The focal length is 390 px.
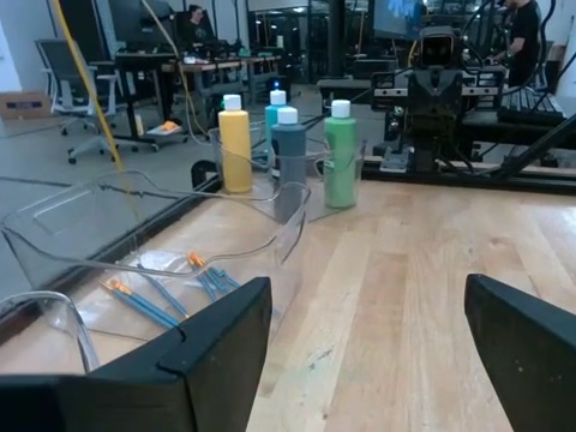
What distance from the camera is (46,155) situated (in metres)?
4.04

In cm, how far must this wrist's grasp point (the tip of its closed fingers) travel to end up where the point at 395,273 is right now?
35.6

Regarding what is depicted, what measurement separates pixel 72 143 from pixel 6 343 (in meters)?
4.67

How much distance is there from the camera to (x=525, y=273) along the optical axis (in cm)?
42.8

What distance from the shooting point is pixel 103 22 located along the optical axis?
398.1 cm

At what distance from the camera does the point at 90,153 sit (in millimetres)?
4104

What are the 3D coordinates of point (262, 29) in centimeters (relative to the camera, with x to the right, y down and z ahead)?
(-28.6, -216.6, 457.3)

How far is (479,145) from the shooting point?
963mm

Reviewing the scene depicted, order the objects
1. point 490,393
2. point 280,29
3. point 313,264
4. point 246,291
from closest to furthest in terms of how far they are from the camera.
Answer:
point 246,291 < point 490,393 < point 313,264 < point 280,29

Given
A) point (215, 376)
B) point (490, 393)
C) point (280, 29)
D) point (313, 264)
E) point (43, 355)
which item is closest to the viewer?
point (215, 376)

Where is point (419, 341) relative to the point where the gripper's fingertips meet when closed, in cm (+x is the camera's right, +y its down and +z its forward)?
(9.7, 9.4, 23.2)

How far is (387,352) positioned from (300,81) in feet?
15.78

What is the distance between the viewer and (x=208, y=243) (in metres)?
0.54

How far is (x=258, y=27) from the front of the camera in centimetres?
456.1

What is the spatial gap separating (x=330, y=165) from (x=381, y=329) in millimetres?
281

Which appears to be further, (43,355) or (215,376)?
(43,355)

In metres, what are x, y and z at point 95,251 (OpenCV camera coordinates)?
(-0.221, 0.041, 0.474)

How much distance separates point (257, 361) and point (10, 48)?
6.32 metres

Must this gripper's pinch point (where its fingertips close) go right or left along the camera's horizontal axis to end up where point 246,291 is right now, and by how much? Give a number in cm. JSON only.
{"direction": "left", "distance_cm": 3.2}

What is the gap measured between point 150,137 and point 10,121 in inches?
98.99

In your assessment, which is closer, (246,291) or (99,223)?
(246,291)

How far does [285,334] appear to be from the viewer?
361mm

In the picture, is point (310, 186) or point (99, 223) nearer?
point (99, 223)

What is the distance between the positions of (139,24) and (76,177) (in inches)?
67.00

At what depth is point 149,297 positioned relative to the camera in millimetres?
425

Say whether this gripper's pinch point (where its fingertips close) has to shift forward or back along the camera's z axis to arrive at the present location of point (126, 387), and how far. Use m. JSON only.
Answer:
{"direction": "back", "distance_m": 0.060}

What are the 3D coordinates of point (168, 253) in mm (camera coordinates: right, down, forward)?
(-150, 49, 514)
